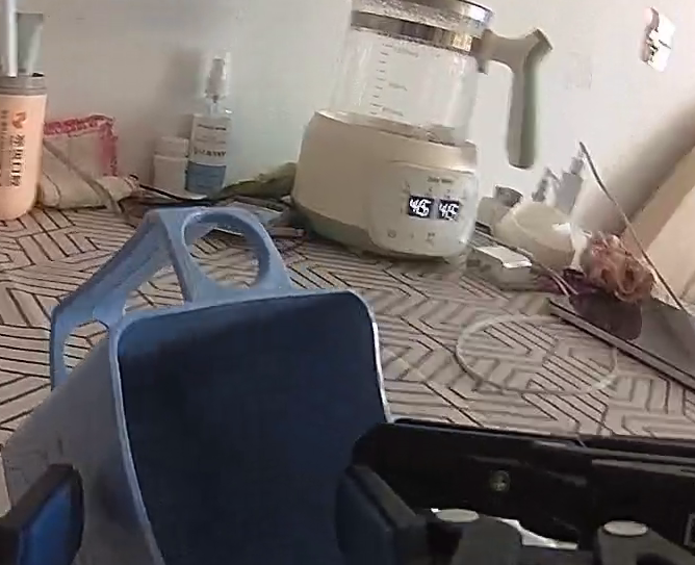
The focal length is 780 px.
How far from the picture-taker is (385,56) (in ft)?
2.09

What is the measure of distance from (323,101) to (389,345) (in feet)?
1.31

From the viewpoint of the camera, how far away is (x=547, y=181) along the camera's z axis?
2.766 feet

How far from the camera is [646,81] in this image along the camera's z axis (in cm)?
112.7

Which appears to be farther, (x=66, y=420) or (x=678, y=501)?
(x=66, y=420)

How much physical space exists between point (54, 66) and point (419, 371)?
428mm

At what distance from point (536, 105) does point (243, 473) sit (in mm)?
544

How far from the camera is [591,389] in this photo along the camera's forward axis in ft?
1.58

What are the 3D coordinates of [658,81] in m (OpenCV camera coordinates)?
(0.506, -0.315, 1.146)

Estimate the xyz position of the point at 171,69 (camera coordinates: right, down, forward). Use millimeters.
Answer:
(-162, -203, 702)

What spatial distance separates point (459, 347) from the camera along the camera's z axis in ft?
1.65

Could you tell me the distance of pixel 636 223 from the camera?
1162 millimetres

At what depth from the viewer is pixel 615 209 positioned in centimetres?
114.4

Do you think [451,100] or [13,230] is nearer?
[13,230]

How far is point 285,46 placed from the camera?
76.1 cm

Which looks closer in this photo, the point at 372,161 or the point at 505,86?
the point at 372,161

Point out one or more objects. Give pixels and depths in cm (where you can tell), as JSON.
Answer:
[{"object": "glass kettle", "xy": [412, 126]}, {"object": "light blue square plastic container", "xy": [225, 448]}, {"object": "pink cup", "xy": [6, 147], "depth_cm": 52.9}]

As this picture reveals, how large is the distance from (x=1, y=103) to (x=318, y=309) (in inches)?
17.25
